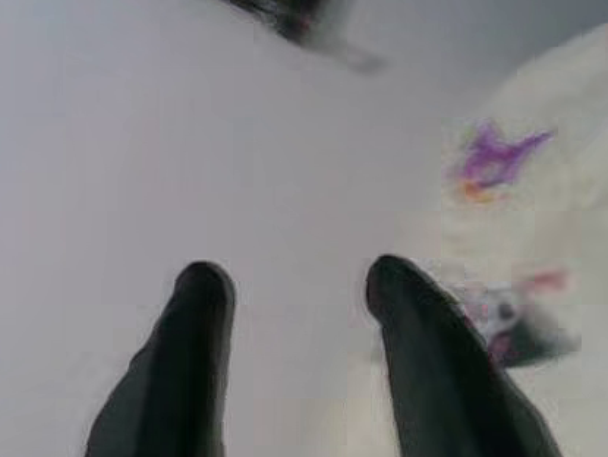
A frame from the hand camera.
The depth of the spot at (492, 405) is 74mm.
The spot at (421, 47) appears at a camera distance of 874mm.
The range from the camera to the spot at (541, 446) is 71mm.
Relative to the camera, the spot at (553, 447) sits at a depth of 73mm.
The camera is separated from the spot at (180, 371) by 77mm.
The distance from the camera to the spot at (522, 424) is 72mm.
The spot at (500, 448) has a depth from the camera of 70mm.
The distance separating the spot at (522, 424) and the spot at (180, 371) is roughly 41mm.
